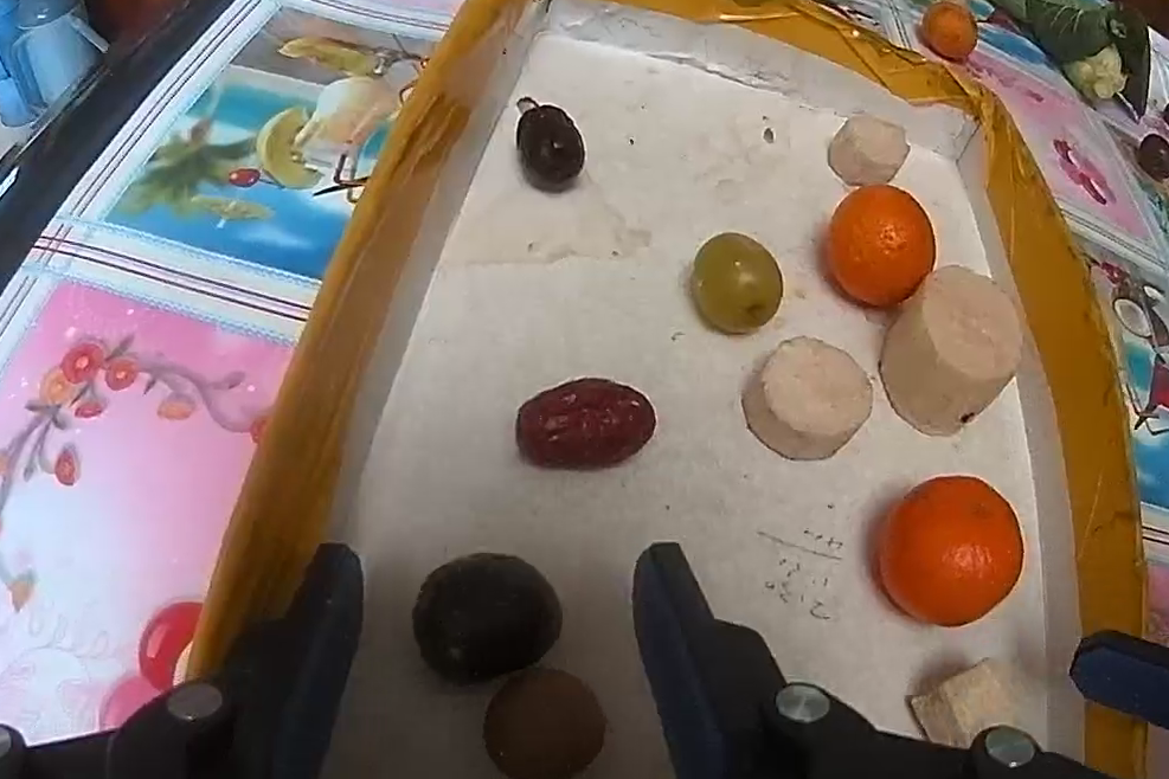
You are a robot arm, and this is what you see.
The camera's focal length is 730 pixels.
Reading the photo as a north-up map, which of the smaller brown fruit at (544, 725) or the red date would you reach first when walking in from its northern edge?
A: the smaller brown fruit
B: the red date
B: the red date

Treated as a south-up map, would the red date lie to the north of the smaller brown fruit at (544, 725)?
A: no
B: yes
A: no

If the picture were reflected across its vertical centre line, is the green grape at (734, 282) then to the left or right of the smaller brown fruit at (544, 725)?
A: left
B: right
A: left

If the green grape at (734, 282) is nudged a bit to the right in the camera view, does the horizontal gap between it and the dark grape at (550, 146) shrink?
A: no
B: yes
A: no

